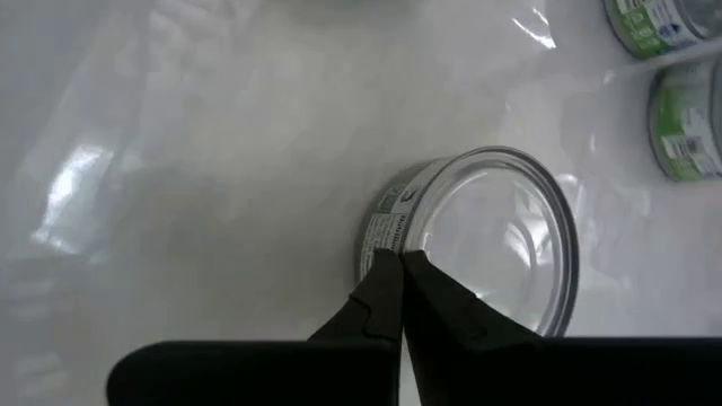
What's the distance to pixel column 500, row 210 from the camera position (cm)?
13.4 centimetres
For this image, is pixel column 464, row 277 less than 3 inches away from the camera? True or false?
false
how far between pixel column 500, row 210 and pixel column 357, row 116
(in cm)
6.3 centimetres
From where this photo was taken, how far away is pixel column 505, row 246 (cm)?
13.8 centimetres
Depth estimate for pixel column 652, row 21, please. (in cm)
20.9 centimetres
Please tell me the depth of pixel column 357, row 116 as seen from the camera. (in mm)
133 millimetres
